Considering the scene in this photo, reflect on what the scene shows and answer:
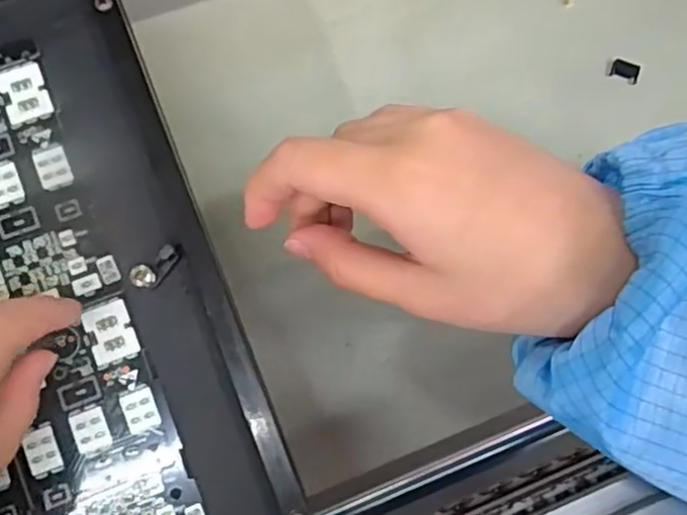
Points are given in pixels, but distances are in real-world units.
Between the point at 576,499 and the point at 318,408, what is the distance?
0.146 m

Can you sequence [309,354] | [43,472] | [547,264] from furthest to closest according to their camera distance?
[309,354], [43,472], [547,264]

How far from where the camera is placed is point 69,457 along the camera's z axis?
0.253 m

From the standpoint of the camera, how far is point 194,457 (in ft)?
0.837

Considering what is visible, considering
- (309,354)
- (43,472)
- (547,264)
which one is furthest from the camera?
(309,354)

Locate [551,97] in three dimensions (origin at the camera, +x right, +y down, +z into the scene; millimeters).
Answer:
(120, -93, 379)

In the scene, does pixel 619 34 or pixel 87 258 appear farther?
pixel 619 34

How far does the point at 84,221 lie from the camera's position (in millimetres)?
263

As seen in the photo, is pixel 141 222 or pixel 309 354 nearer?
pixel 141 222

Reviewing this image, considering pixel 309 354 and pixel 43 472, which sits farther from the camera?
pixel 309 354

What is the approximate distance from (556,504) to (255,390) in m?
0.127

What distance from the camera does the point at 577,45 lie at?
388 millimetres

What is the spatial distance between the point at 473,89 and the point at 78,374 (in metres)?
0.253

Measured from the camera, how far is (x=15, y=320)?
0.663 ft

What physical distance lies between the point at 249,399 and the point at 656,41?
1.031 feet

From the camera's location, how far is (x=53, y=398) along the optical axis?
0.834ft

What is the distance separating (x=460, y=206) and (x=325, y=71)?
228 millimetres

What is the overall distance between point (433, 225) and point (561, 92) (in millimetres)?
236

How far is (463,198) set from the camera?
18.3cm

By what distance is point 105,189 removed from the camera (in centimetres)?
26.3

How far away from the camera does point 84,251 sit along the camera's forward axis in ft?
0.858

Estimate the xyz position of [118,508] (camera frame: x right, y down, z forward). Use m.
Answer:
(-0.083, 0.093, 0.252)

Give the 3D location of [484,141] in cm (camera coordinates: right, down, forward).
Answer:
(4.2, -3.4, 19.5)
